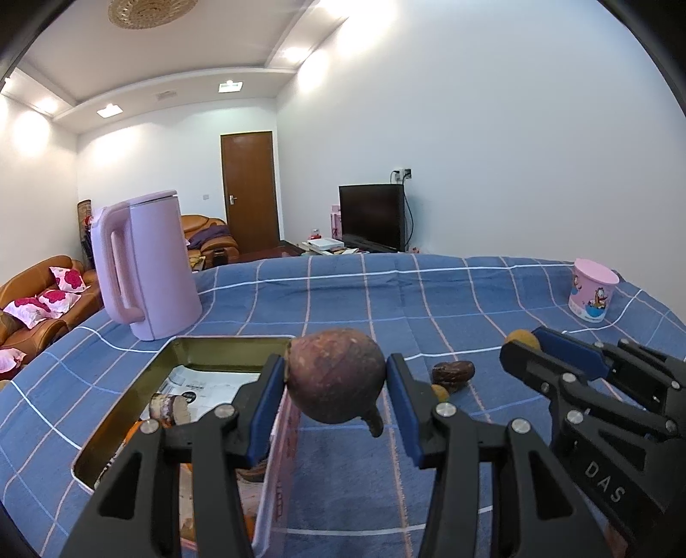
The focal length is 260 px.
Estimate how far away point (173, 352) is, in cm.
24.3
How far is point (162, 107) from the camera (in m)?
2.679
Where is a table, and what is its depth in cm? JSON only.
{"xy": [450, 301], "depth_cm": 38.1}
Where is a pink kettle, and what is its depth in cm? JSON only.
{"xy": [148, 266], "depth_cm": 29.8}
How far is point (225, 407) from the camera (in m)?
0.076
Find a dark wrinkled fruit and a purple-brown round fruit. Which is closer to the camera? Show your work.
Dark wrinkled fruit: pixel (453, 372), depth ≈ 21.3 cm
Purple-brown round fruit: pixel (337, 378), depth ≈ 10.3 cm
Compare the depths: 10.3 < 21.3
Closer to the camera: purple-brown round fruit
